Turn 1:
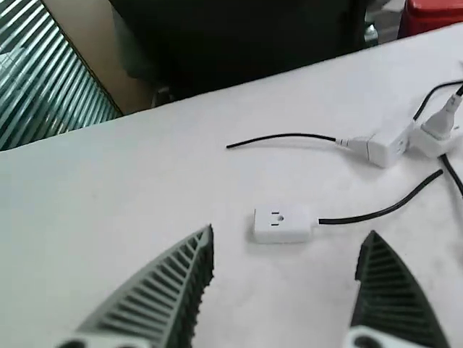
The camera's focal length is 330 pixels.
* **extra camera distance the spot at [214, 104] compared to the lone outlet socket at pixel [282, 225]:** 17.9 centimetres.
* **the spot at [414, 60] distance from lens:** 40.6 centimetres.
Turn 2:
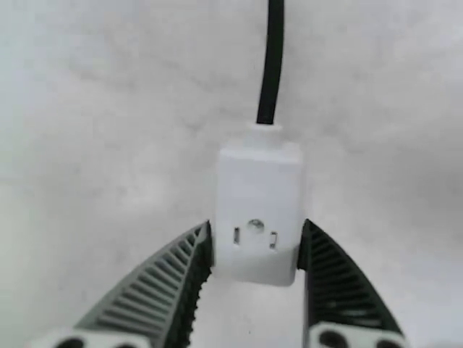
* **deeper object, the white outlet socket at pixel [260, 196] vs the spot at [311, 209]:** The spot at [311, 209].
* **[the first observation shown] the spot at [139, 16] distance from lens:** 54.1 centimetres.
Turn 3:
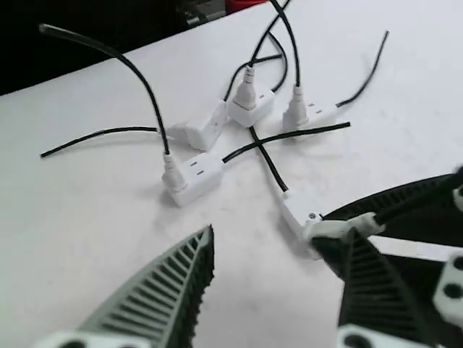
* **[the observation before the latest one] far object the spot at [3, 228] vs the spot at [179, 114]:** The spot at [3, 228].
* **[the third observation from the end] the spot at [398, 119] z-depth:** 31.2 centimetres.
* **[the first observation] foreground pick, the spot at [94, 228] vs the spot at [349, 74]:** The spot at [94, 228].
